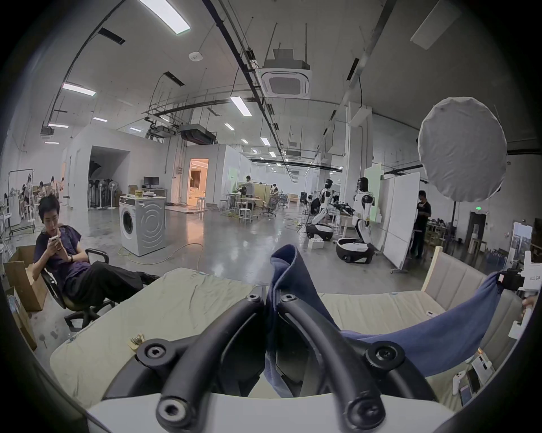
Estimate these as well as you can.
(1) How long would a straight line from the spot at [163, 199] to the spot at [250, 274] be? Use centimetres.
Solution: 175
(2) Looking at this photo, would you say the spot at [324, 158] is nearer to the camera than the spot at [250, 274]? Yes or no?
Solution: No
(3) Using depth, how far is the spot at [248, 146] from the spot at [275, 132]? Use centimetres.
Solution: 153
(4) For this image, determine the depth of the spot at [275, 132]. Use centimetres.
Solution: 711
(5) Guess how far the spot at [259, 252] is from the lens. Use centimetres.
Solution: 292
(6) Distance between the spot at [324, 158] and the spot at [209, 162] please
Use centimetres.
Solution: 537
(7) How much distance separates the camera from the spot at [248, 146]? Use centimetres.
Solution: 752
